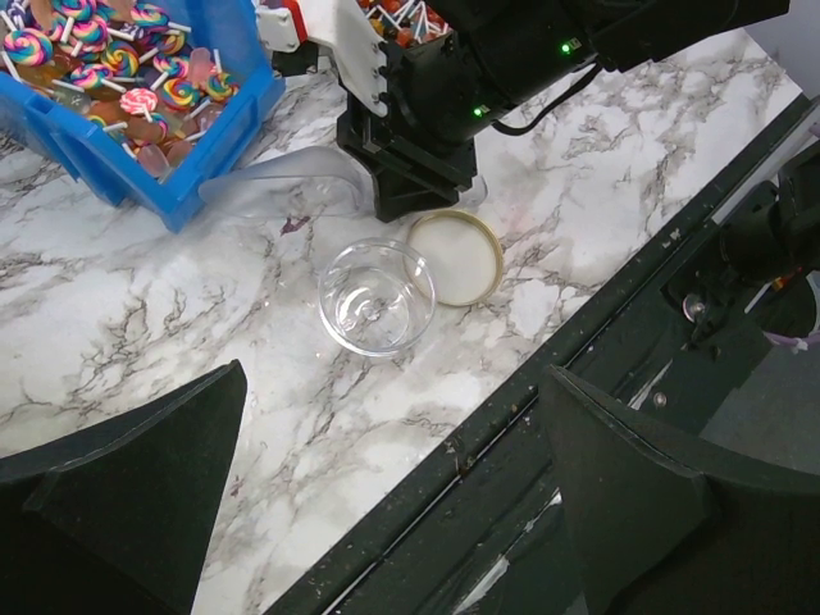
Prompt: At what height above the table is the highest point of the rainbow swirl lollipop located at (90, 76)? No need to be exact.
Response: Its top is 53mm up.

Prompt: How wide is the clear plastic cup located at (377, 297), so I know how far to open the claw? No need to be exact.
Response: Probably around 94mm.

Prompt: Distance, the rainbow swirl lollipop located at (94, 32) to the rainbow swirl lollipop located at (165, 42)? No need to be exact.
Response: Around 45mm.

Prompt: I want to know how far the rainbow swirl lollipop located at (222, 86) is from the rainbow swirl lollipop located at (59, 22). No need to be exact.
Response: About 106mm.

